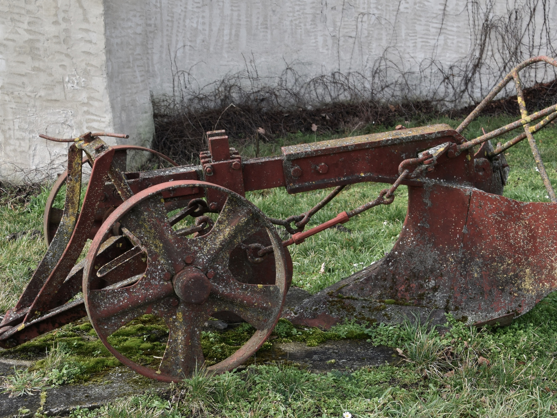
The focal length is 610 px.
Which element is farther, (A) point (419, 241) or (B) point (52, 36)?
(B) point (52, 36)

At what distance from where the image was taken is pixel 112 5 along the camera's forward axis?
5.64m

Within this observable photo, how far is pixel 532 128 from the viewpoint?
120 inches

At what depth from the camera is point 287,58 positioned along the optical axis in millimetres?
7440

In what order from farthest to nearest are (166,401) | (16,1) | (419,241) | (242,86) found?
1. (242,86)
2. (16,1)
3. (419,241)
4. (166,401)

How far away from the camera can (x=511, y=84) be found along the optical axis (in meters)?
8.00

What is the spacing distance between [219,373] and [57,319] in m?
0.84

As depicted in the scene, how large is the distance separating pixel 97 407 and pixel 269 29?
219 inches

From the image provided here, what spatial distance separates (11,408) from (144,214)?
3.39 ft

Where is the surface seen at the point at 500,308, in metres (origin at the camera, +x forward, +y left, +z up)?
(3.15, -1.16, -0.52)

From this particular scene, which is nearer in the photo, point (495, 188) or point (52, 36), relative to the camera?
point (495, 188)

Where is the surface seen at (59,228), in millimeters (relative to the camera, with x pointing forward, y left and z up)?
(3077, 1091, -99)

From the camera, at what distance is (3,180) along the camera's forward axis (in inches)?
231

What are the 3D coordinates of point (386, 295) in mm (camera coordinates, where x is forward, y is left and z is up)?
(3366, -600, -484)

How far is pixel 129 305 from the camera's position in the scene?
2612mm

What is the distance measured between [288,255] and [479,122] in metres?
5.13

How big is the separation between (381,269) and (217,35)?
15.3 feet

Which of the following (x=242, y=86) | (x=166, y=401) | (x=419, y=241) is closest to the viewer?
(x=166, y=401)

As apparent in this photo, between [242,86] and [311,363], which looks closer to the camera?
[311,363]

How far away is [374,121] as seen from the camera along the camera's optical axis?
24.7 ft

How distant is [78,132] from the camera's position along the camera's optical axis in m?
5.67

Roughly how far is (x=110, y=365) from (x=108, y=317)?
523mm

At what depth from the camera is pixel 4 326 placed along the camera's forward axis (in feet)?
9.93
